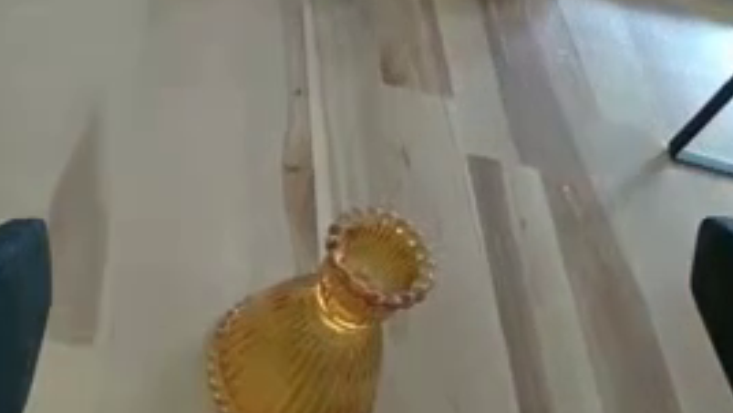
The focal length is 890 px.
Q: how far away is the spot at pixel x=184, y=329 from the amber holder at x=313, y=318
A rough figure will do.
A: 0.06 m.
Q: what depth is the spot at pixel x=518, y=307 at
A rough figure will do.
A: 0.43 m.
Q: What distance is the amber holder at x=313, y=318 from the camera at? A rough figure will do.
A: 0.32 m.
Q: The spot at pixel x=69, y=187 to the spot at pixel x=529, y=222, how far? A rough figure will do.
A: 0.23 m.
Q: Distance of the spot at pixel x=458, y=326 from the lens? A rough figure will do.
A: 0.41 m.
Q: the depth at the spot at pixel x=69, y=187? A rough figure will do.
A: 0.37 m.
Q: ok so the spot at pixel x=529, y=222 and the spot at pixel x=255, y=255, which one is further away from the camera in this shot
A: The spot at pixel x=529, y=222.
